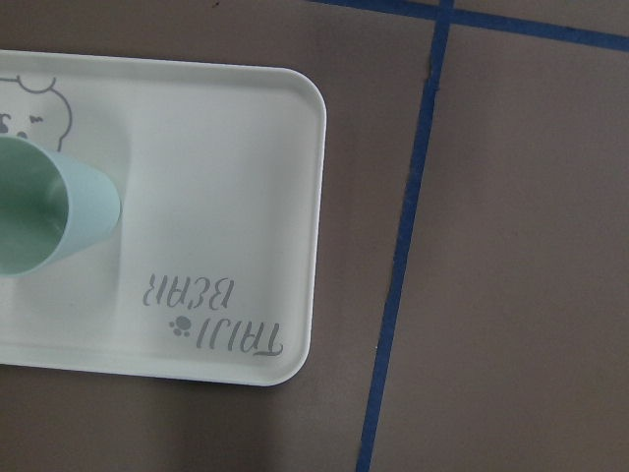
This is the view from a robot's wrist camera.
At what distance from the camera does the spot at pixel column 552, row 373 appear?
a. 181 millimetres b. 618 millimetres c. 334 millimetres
c.
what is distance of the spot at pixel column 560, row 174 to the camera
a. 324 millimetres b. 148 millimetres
a.
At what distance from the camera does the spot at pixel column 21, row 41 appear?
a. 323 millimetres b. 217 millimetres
a.
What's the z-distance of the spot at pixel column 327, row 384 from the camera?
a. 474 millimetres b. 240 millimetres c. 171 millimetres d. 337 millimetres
d.
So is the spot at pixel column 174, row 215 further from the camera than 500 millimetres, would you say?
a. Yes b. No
b.
